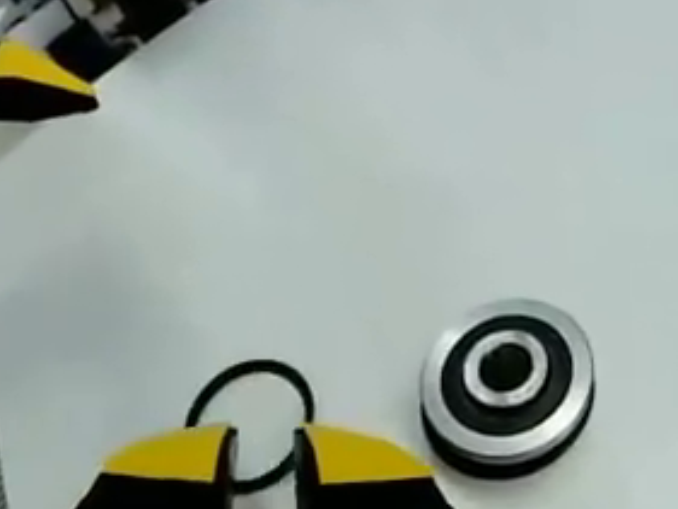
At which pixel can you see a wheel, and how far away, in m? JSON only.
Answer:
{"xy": [510, 384], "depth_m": 0.110}

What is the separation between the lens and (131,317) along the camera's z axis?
20.3 cm

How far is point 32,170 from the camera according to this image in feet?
1.250

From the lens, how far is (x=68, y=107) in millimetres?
157

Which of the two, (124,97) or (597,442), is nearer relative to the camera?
(597,442)

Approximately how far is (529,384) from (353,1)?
333 mm

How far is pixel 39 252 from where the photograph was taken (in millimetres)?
275

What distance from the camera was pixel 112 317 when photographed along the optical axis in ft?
0.679

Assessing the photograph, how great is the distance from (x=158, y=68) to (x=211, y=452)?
0.421m

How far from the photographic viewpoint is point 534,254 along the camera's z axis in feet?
0.503

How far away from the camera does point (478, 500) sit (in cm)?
11.2

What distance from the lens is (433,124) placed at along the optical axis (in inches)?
8.50

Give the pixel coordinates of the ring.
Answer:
(252, 394)

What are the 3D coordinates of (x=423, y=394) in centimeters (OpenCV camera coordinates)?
(2.1, 3.4, 11.8)

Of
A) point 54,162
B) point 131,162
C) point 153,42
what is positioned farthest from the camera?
point 153,42

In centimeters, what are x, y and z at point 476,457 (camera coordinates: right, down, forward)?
(3.1, 4.6, 10.6)

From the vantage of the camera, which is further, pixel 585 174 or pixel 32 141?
pixel 32 141

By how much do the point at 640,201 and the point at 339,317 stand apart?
107 millimetres

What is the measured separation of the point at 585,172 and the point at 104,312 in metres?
0.204
